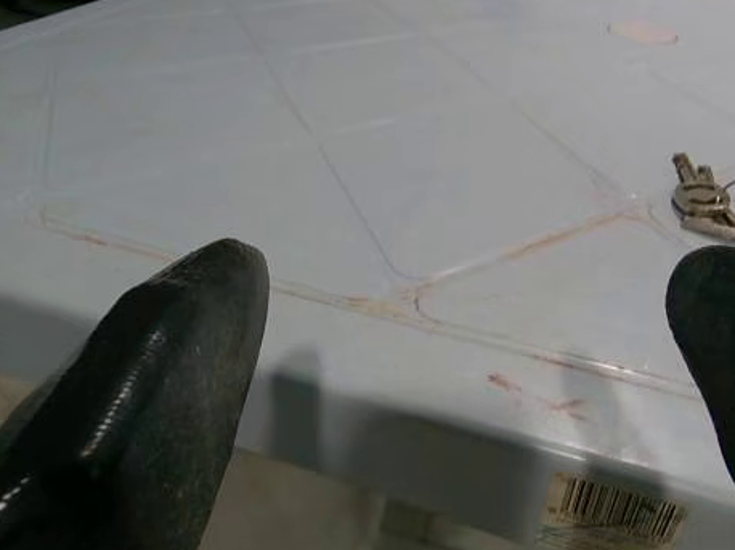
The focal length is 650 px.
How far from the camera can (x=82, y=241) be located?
23.4 cm

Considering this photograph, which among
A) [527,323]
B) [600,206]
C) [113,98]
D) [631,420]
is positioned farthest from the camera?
[113,98]

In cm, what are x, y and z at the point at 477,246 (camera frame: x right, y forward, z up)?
(4.0, 23.2, 1.1)

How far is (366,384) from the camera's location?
6.99 inches

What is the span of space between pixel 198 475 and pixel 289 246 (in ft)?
0.519

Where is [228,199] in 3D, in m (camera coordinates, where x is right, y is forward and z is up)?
(-0.053, 0.257, 0.030)

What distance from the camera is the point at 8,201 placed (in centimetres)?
25.4

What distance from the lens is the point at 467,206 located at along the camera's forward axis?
25.4 centimetres

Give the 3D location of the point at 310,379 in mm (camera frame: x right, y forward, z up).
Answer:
(-15, 180, -28)

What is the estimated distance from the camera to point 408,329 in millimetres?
197

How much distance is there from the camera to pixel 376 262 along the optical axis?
8.83 inches

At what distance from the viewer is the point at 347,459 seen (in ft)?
0.606

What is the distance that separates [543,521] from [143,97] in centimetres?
27.9

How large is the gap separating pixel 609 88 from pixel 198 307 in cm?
33.5

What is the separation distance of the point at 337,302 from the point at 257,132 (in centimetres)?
13.0

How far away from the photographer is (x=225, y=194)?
26.0 cm

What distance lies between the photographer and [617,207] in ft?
0.830

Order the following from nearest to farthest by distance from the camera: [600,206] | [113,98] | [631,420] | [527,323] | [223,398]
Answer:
[223,398], [631,420], [527,323], [600,206], [113,98]

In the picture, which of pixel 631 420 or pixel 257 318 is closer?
pixel 257 318

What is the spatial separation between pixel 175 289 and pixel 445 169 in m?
0.213

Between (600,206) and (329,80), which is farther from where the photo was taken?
(329,80)

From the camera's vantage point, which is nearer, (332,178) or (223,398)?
(223,398)

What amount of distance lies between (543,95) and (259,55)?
17.1 cm
